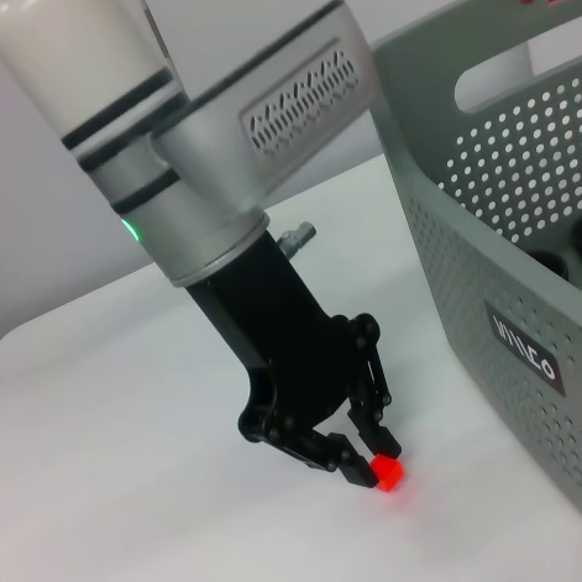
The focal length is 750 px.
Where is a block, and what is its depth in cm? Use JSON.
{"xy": [388, 472], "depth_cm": 40.1}
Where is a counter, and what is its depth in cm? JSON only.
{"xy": [130, 485], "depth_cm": 49.2}
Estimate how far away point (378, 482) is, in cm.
40.4
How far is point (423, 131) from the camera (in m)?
0.438
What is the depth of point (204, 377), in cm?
55.7
